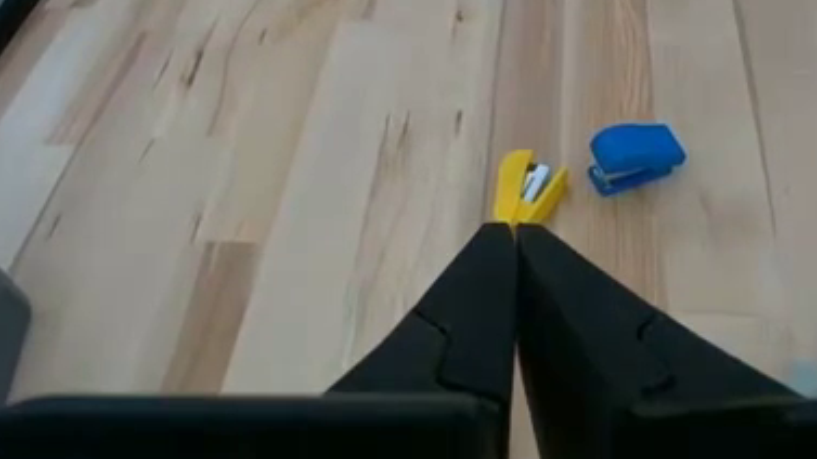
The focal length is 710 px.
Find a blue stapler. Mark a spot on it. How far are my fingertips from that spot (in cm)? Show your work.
Where the fingertips would meet: pixel (516, 252), depth ≈ 11.0 cm
Blue stapler: pixel (636, 148), depth ≈ 29.6 cm
Forward = object depth - fingertip depth = 29.6 - 11.0 = 18.6 cm
Right of the fingertips ≈ 6.8 cm
Down from the fingertips ≈ -1.1 cm
Distance = sqrt(forward^2 + right^2 + down^2) = sqrt(18.6^2 + 6.8^2 + (-1.1)^2) = 19.8 cm
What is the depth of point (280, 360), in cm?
28.7
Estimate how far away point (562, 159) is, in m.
0.326
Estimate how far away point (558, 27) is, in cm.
38.1
